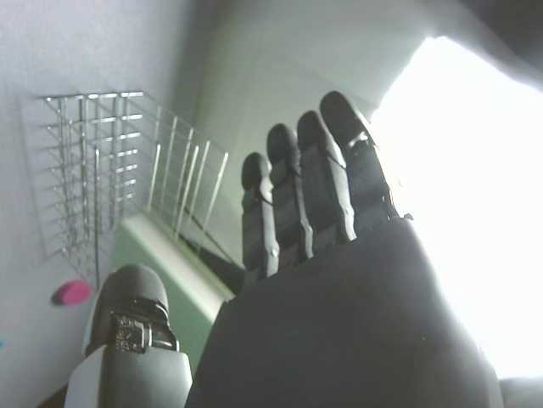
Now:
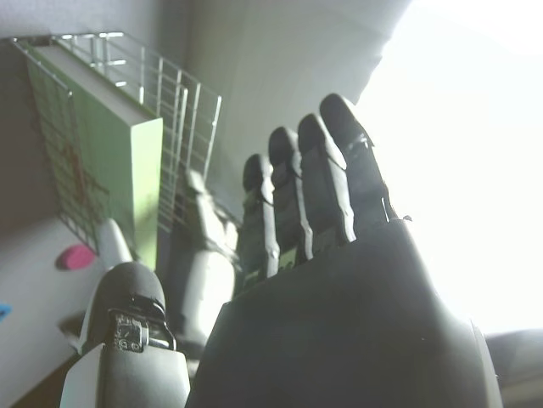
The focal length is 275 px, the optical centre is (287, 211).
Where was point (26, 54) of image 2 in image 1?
[59, 113]
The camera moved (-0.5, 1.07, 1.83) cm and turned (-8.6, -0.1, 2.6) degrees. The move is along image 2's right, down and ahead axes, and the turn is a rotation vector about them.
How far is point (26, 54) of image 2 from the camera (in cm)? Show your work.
Same point in image 1: (59, 113)
Lens distortion: too large to triangulate
Depth ≈ 22.6 cm
